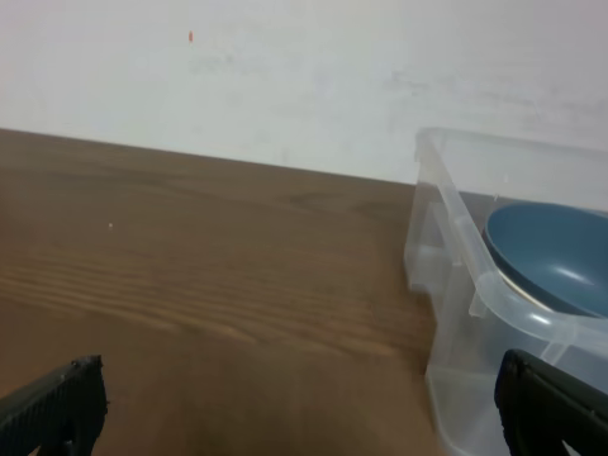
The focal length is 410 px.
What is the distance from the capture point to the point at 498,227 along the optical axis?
13.51 inches

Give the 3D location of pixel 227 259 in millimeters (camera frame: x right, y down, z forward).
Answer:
(-77, 31, 409)

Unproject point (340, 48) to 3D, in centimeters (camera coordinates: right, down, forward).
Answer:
(4.6, -23.1, 53.0)

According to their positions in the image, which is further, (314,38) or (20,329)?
(314,38)

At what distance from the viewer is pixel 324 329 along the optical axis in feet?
1.122

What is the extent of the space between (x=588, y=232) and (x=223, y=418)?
33.8cm

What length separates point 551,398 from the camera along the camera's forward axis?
7.6 cm

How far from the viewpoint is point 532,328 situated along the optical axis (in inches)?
6.96

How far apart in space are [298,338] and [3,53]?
0.596 m

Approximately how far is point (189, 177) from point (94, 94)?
0.662 ft

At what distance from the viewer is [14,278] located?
1.142 ft

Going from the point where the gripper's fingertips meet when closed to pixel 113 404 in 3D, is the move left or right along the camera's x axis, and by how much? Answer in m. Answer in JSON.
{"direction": "left", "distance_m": 0.120}

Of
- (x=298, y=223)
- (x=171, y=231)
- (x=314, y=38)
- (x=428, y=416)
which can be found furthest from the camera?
(x=314, y=38)

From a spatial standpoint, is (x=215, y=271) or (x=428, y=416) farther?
(x=215, y=271)

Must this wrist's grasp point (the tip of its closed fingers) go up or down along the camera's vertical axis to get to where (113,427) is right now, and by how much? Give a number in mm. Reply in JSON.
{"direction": "down", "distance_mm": 89}

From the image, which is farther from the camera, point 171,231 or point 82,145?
point 82,145

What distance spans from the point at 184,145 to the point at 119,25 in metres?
0.177

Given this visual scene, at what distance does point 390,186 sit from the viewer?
602mm

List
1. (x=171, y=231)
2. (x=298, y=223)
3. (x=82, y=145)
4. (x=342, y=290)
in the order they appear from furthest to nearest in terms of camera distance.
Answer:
(x=82, y=145) → (x=298, y=223) → (x=171, y=231) → (x=342, y=290)

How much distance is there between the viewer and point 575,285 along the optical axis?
364mm

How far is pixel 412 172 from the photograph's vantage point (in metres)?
0.607

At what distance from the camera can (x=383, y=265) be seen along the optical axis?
1.414 feet

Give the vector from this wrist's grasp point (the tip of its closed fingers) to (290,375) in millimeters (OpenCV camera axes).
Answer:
(-7, 73, 204)

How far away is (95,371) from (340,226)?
1.350 feet

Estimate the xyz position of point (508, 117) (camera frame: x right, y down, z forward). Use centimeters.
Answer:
(27.3, -14.8, 55.4)

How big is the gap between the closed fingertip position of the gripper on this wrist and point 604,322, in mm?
160

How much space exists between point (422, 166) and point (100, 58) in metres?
0.479
